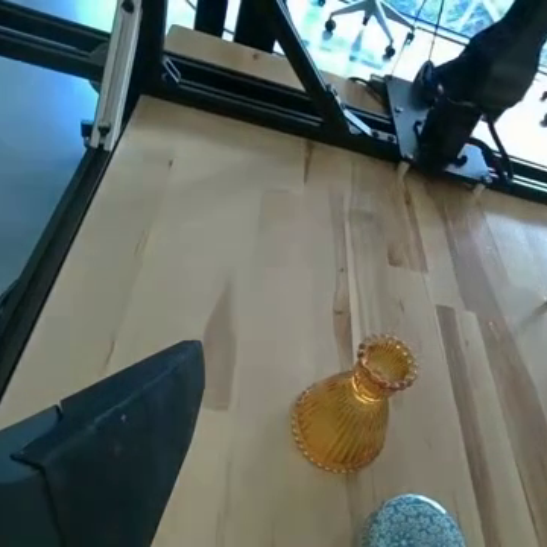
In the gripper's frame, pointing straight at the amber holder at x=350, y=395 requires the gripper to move down.
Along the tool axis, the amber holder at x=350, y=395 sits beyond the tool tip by 7 in.
